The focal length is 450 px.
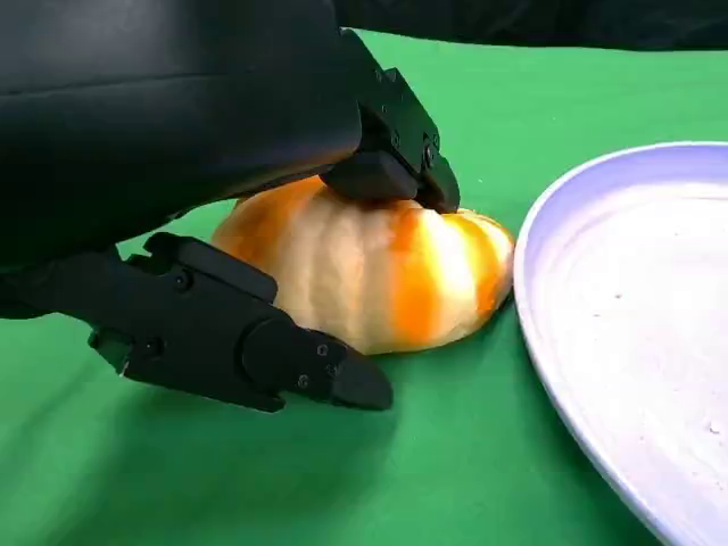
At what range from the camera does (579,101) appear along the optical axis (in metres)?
0.287

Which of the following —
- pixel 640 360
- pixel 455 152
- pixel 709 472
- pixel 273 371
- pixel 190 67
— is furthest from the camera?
pixel 455 152

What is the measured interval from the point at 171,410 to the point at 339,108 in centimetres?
11.1

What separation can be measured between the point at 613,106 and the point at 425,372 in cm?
23.4

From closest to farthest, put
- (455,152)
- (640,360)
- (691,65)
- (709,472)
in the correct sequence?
(709,472)
(640,360)
(455,152)
(691,65)

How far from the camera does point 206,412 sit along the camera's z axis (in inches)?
5.55

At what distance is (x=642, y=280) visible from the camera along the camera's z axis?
166 millimetres

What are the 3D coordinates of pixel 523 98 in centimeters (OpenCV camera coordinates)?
(10.2, -11.7, 29.5)

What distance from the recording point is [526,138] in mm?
255

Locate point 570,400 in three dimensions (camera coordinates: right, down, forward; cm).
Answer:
(4.8, 3.1, 10.8)

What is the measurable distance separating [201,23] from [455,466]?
0.118 m

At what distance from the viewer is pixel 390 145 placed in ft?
0.371

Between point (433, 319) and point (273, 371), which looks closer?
point (273, 371)

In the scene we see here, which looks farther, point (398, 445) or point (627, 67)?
point (627, 67)

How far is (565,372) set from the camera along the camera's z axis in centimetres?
14.0

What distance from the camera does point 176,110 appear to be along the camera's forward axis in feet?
0.193

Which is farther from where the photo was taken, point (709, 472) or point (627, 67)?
point (627, 67)

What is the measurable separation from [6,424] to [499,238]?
172 mm

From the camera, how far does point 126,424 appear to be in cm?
14.0

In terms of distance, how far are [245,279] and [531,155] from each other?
197 mm

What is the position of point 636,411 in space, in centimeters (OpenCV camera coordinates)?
(7.7, 4.0, 12.9)

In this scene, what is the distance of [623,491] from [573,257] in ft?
0.322

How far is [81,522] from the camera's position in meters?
0.119
